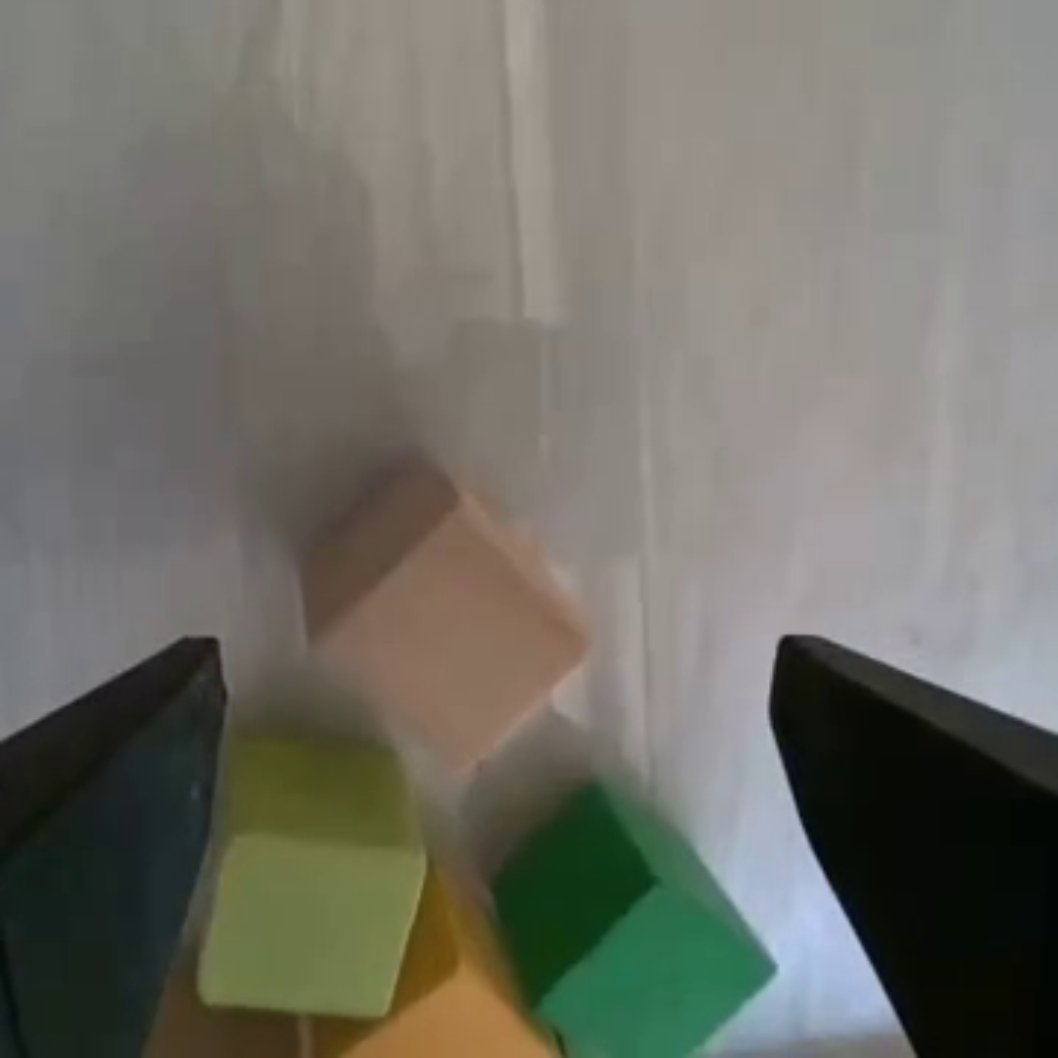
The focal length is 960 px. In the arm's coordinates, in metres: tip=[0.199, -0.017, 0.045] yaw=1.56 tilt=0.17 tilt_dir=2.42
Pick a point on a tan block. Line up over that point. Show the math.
Tan block: pixel (445, 621)
Where the gripper would land: (451, 622)
Gap right in the picture ≈ -0.001 m
Gap up in the picture ≈ 0.000 m
Picture right, in the arm's axes = (cos(yaw), sin(yaw)) = (cos(1.56), sin(1.56)) = (0.011, 1.000)
Picture up, in the arm's axes = (-sin(yaw), cos(yaw)) = (-1.000, 0.011)
Move = gap right × picture right + gap up × picture up = -0.001 × (0.011, 1.000) + 0.000 × (-1.000, 0.011) = (0.000, -0.001) m
Goal = tip + move = (0.199, -0.017) + (0.000, -0.001) = (0.199, -0.018) m
Distance to move = √(0.000² + (-0.001)²) = 0.001 m
Already lined up (within 0.02 m)? 0.001 < 0.02, so yes
